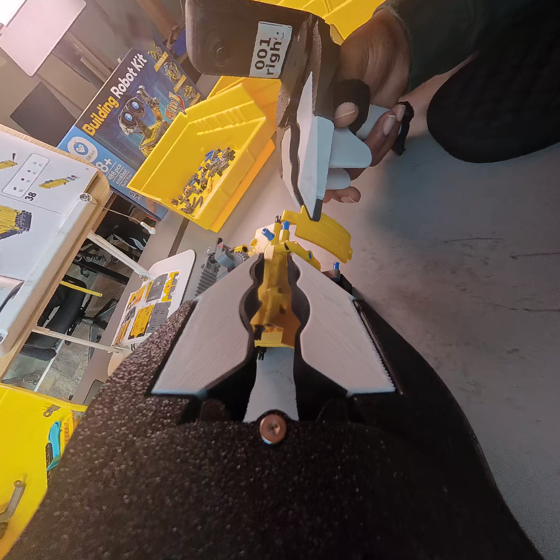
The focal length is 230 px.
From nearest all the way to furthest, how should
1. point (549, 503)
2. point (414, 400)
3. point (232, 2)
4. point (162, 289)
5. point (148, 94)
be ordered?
point (414, 400) < point (549, 503) < point (232, 2) < point (162, 289) < point (148, 94)

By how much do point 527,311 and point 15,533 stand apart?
62.3 cm

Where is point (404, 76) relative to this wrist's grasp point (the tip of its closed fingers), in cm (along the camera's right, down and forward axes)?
(10.4, -15.5, 4.2)

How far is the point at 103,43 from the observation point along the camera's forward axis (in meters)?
0.491

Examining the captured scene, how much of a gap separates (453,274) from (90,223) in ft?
1.399

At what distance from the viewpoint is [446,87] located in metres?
0.228

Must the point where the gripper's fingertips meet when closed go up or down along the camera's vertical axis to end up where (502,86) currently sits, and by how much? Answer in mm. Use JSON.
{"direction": "up", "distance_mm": 144}

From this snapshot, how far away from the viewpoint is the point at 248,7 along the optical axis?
0.172 meters

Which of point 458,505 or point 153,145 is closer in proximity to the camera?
point 458,505

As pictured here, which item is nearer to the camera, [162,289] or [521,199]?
[521,199]

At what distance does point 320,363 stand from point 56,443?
49.0 cm

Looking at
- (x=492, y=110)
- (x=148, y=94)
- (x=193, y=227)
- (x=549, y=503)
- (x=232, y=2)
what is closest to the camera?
(x=549, y=503)

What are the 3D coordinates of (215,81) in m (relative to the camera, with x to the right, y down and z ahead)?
(-0.189, -0.578, 0.684)

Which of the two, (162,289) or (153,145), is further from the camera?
(153,145)

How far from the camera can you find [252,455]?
0.048 m

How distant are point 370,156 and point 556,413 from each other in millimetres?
188

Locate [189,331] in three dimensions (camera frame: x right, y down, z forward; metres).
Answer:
(-0.031, 0.018, 0.082)

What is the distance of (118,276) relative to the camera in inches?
71.96

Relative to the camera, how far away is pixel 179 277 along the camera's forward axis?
41.0 centimetres

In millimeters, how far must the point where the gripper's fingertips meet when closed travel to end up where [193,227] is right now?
380

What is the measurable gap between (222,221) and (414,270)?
31.2 centimetres

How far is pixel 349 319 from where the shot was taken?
8.7cm

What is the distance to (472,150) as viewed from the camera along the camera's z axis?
0.195 m

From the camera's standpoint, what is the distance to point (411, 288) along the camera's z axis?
0.613 feet

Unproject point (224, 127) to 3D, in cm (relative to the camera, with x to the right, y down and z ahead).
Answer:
(-11.1, -30.3, 46.8)

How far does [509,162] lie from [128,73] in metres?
0.662

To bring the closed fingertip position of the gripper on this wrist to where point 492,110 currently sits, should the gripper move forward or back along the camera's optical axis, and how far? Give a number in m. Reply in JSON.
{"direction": "forward", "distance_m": 0.037}
